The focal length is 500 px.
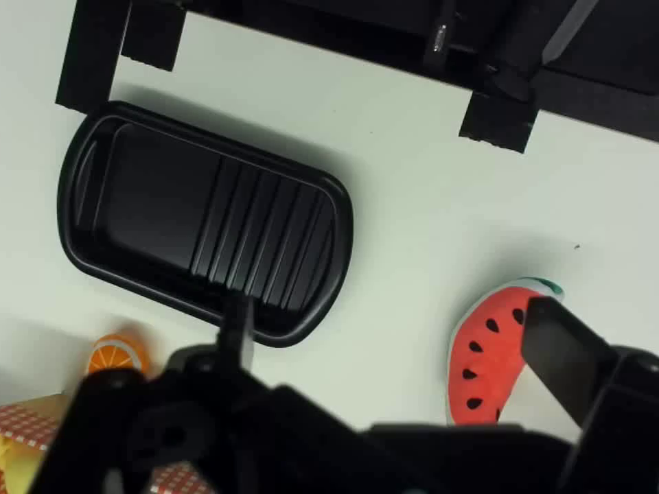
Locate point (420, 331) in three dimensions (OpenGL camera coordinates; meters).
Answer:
(0.076, -0.071, -0.431)

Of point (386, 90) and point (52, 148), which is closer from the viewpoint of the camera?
point (386, 90)

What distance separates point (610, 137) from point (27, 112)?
0.486 metres

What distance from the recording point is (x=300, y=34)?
1.337 ft

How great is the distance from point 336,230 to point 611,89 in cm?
23.7

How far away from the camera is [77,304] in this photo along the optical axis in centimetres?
46.7

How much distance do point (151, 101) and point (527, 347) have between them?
37.6 cm

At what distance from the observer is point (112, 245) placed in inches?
17.84

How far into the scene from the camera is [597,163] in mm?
390

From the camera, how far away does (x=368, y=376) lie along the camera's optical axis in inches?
17.48

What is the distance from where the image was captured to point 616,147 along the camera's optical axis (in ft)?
1.269

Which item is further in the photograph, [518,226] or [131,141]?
[131,141]

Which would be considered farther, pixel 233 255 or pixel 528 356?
pixel 233 255

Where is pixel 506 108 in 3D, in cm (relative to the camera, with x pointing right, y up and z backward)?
(13.2, 10.4, -39.2)

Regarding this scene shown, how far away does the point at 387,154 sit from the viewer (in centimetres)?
40.8

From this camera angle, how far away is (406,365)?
438mm

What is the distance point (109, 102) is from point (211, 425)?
0.380 metres
